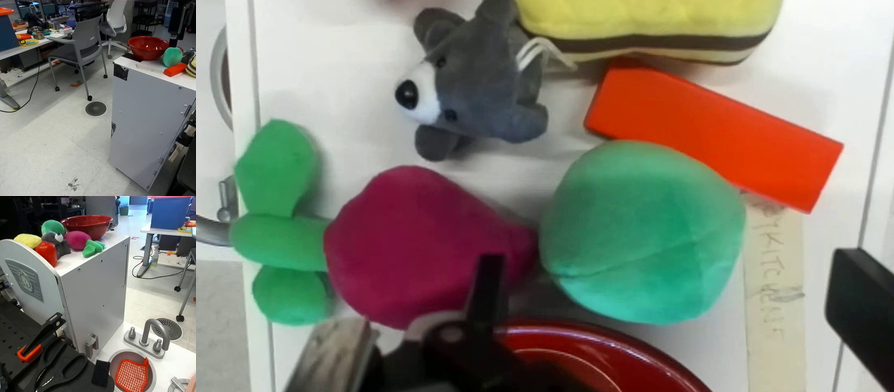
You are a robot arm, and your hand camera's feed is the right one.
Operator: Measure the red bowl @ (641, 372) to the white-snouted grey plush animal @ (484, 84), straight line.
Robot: 11.8 cm
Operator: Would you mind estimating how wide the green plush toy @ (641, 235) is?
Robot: 6.2 cm
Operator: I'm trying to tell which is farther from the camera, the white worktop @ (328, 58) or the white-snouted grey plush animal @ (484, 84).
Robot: the white worktop
